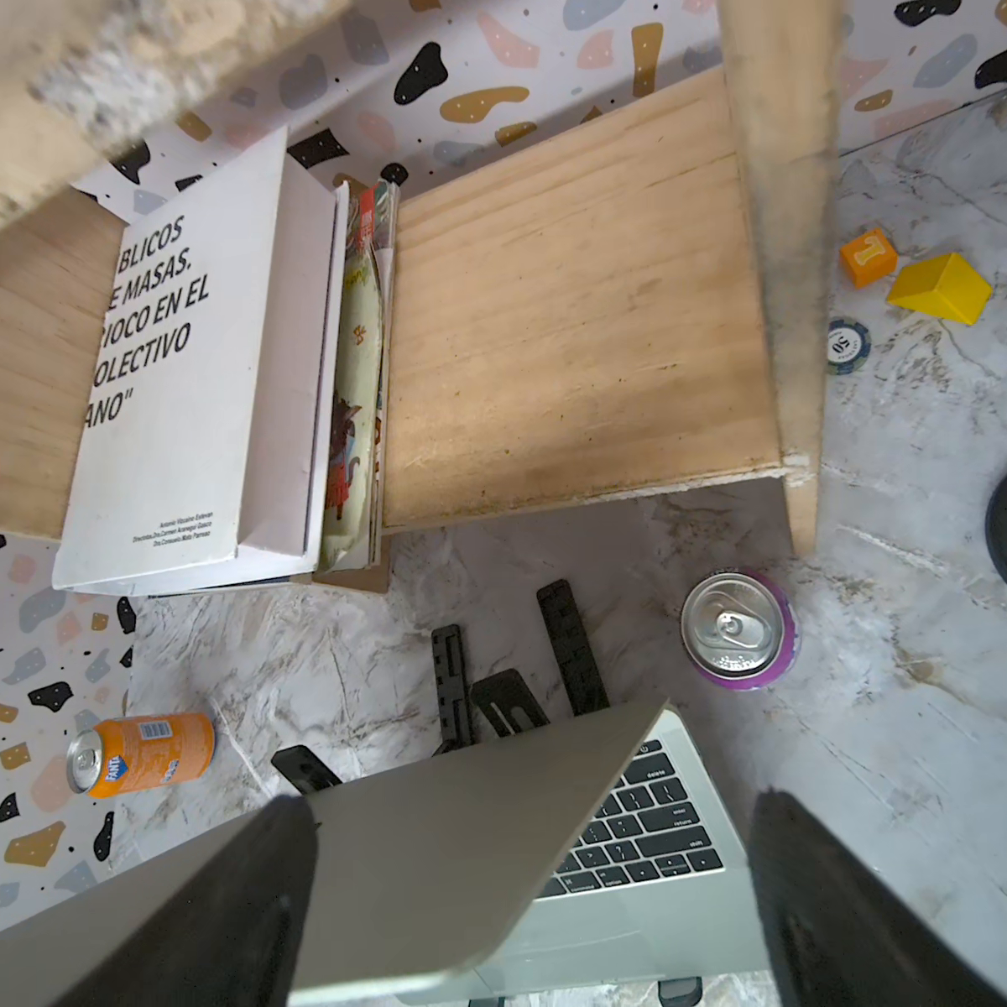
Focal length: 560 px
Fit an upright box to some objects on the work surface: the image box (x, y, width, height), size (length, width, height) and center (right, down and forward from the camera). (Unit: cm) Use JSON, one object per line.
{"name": "yellow triangular block", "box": [887, 253, 106, 72], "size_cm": [5.6, 3.3, 2.8], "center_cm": [30.9, -14.1, 38.1]}

